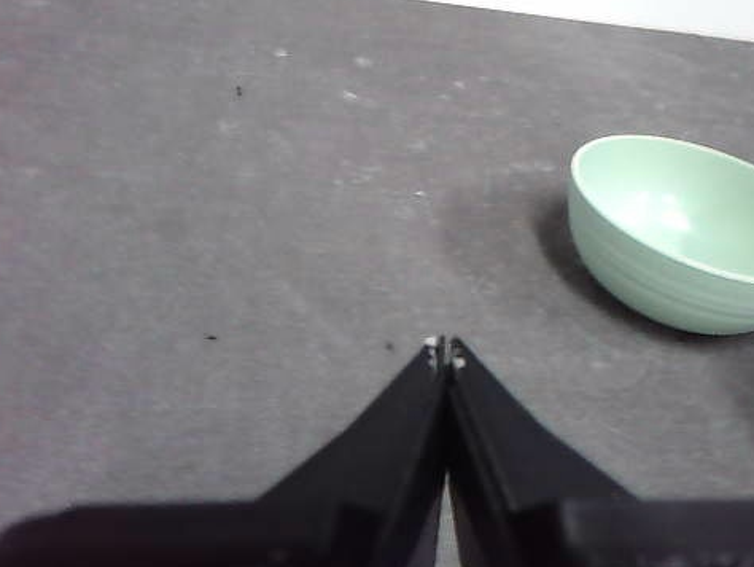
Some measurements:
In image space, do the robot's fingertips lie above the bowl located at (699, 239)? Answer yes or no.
No.
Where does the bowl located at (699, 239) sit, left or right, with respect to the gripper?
Right.
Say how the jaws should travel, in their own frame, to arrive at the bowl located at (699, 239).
14.6 cm right, 8.6 cm down and 27.0 cm forward.
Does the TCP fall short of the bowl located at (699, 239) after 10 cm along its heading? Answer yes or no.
Yes.
